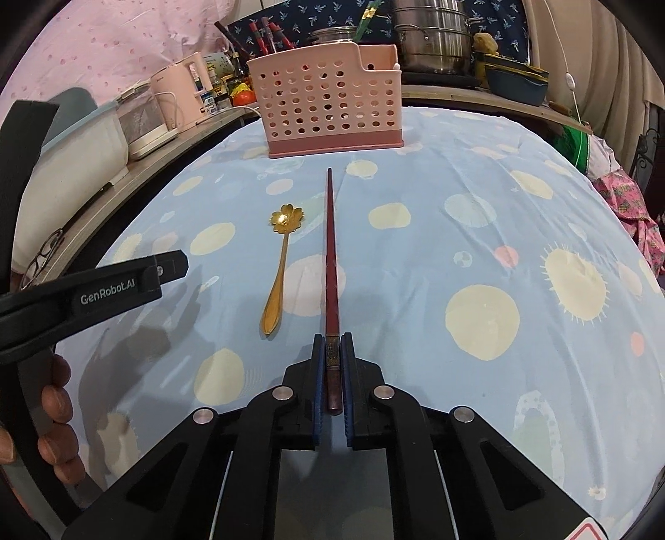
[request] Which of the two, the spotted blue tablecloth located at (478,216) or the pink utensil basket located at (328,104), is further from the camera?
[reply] The pink utensil basket.
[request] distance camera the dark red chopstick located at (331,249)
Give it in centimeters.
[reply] About 17.6 cm.
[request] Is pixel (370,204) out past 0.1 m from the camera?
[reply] Yep.
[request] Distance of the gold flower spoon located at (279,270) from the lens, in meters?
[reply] About 0.175 m.
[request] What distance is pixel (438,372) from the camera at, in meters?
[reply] About 0.113 m.
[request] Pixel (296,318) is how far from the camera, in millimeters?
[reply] About 147 mm.
